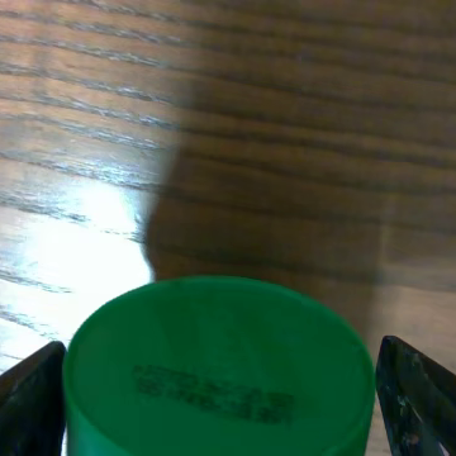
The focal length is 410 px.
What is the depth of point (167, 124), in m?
0.109
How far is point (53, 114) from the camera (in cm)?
11.1
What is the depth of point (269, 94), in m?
0.105
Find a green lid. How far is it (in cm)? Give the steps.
Pixel: (218, 367)
Endpoints: (65, 366), (371, 366)
Apparent size = 371 − 65 = 306 px
True size ≈ 6.3 cm
Depth = focal length × true size ÷ apparent size = 410 × 6.3 ÷ 306 = 8.4 cm
